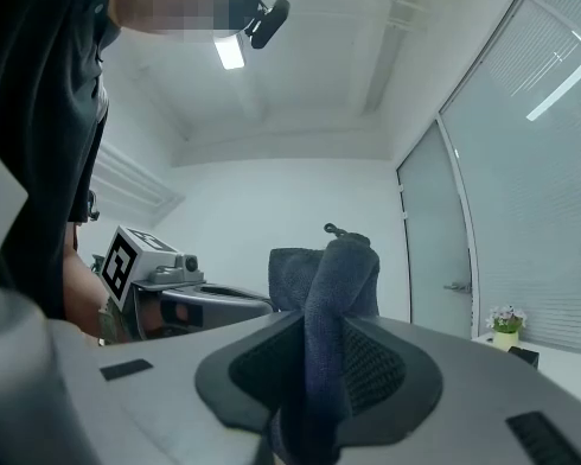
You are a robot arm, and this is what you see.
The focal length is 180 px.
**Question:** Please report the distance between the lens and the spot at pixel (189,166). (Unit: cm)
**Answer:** 237.7 centimeters.

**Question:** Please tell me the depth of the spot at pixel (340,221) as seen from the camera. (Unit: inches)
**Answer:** 73.6 inches.

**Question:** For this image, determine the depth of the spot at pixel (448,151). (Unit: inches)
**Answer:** 35.9 inches.

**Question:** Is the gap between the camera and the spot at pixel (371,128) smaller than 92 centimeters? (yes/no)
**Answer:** No.

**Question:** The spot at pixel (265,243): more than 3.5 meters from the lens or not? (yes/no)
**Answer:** No.

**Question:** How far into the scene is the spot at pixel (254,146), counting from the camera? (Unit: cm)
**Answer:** 226.5 centimeters.

